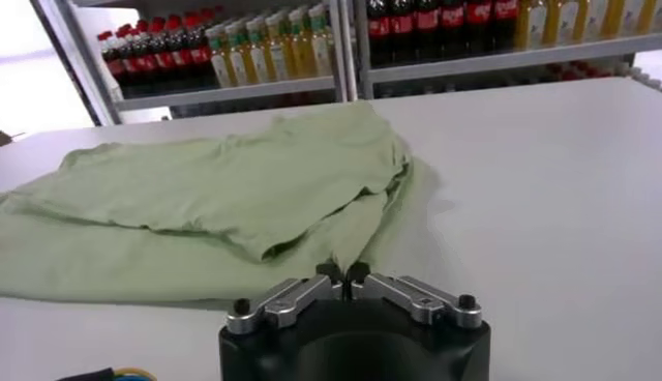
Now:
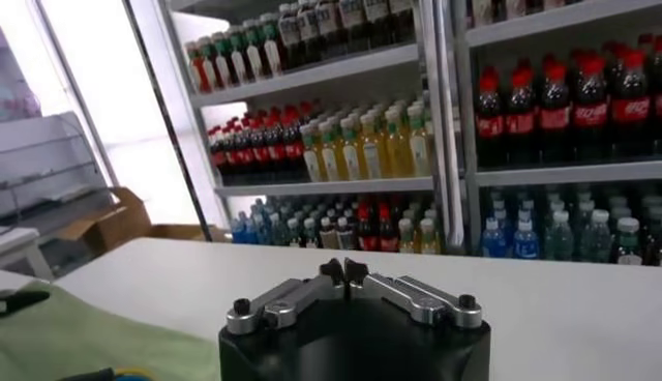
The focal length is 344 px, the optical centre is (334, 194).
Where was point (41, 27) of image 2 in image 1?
out of view
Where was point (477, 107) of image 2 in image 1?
[368, 9]
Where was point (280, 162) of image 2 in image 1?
[187, 68]
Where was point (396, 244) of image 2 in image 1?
hidden
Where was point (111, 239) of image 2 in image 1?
out of view
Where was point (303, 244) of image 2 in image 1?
hidden
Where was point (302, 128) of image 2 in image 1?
[207, 32]
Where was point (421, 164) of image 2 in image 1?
[323, 64]
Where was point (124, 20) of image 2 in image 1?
out of view
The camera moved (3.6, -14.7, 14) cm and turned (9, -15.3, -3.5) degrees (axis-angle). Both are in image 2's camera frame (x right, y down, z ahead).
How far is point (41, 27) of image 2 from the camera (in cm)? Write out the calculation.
In image 1: out of view, so can't triangulate
Estimated depth ≈ 249.7 cm
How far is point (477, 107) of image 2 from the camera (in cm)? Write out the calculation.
In image 1: (368, 9)
Lens distortion: small
Corrected for the turn = (368, 9) rotated by (-9, 15.3, 3.5) degrees = (470, 69)
Disparity in y = 69 - 107 = -38 px
Pixels from centre = 69 - 194 = -125 px
Depth = (focal length * move down - pixels from centre * move ahead) / disparity = (344 * (-14.7) - (-125) * 14) / (-38) = (-5056.8 - (-1750)) / (-38) = -3306.8 / (-38) = 87.0 cm
